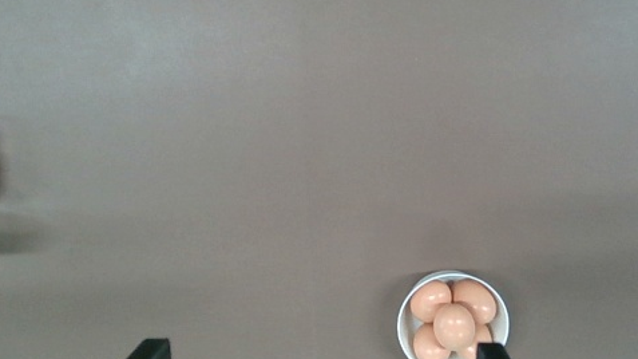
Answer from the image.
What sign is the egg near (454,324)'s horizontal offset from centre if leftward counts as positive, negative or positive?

Negative

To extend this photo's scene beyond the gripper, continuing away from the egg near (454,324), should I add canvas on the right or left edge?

Left

